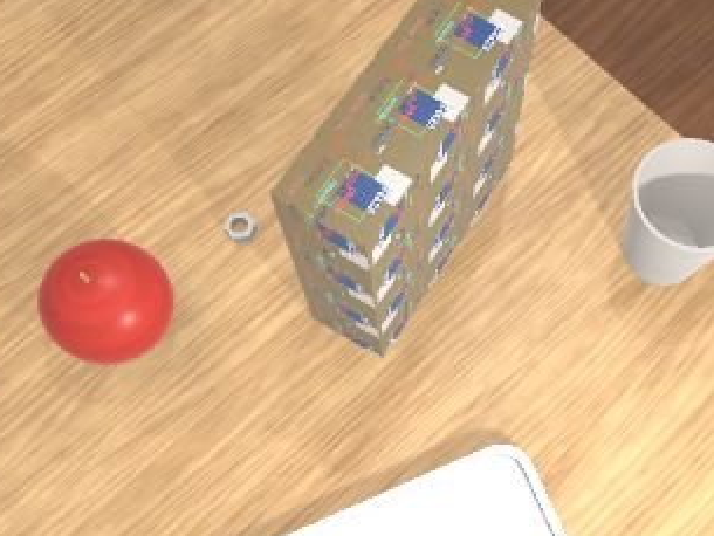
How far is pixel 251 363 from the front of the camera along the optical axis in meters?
0.642

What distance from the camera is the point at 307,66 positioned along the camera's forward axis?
732mm

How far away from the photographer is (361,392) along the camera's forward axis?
62.9 cm

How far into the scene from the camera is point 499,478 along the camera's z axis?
59.6 centimetres

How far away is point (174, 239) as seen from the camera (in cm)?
68.2

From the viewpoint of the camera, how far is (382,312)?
0.564 meters

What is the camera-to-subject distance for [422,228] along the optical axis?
21.35 inches

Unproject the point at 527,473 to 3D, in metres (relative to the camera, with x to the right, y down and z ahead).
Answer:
(0.113, 0.137, 0.586)

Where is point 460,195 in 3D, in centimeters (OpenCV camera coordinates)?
(6.7, -4.7, 58.7)

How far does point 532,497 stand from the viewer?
58.9 cm

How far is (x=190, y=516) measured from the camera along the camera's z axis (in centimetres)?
60.5

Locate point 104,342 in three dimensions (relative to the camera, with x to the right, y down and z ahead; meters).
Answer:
(-0.155, 0.048, 0.593)
